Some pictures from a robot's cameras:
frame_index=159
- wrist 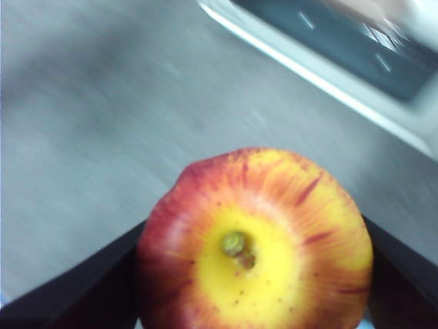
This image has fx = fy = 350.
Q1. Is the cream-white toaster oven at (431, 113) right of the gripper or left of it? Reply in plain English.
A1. Easy: right.

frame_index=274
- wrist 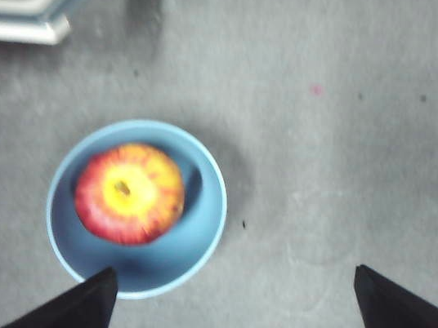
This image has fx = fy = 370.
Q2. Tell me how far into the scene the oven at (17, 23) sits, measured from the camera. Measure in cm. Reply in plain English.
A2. About 22.8 centimetres from the camera.

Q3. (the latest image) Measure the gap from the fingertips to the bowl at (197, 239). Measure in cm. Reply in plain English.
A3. Estimated at 14.6 centimetres.

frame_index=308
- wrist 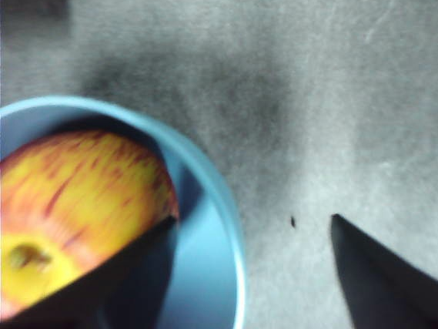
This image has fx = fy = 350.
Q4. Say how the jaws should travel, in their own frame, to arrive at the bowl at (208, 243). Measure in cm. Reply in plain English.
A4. Estimate: 2.0 centimetres to the left, 2.5 centimetres down and 2.2 centimetres forward.

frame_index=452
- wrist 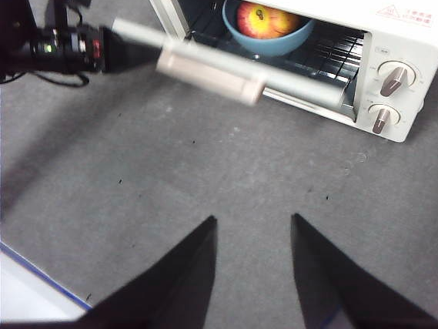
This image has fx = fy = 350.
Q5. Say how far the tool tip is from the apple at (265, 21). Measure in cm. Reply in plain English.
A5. Around 34.7 centimetres to the apple at (265, 21).

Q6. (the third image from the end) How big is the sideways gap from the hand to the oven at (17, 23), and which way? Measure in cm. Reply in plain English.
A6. I'd say 13.6 centimetres to the left.

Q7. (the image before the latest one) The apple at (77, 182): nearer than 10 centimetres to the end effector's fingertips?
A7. Yes.

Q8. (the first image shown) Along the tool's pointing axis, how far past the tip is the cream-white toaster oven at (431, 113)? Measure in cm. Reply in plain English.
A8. That'd be 17.1 centimetres.

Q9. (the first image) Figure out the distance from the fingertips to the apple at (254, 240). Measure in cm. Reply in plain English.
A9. That's about 3.7 centimetres.

